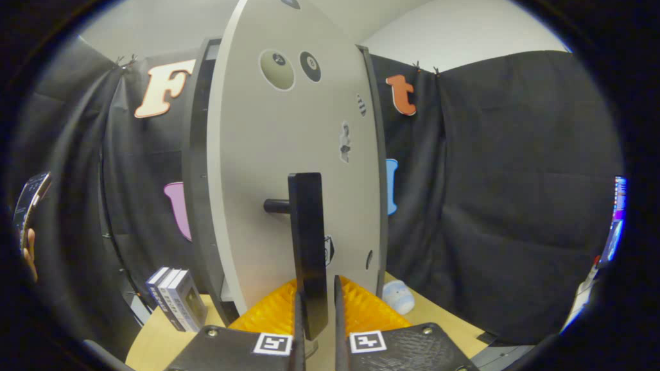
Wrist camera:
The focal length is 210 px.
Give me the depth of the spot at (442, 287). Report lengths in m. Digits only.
1.059
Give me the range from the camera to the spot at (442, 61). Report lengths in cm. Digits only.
100.2
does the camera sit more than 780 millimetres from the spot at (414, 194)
yes
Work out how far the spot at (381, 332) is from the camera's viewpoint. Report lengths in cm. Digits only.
6.8
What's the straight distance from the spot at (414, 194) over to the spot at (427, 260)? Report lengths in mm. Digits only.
517
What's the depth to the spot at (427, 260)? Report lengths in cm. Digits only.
114.6
